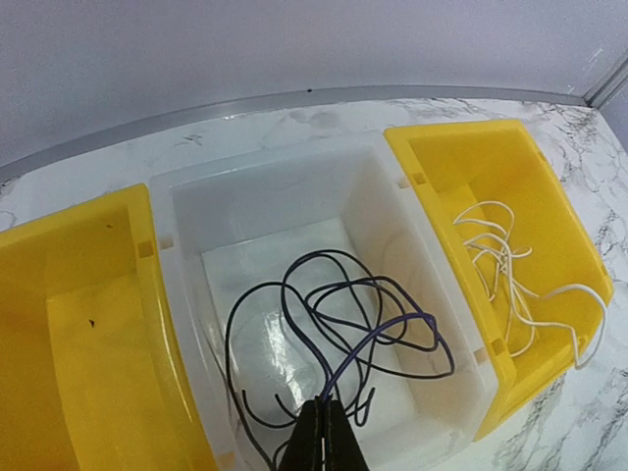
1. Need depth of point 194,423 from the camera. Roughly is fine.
10 centimeters
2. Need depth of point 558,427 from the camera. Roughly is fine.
19 centimeters
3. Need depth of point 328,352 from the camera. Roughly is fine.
19 centimeters
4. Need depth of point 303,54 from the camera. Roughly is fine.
26 centimeters
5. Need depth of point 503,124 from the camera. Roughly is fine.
19 centimeters
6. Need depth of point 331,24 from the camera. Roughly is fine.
23 centimeters
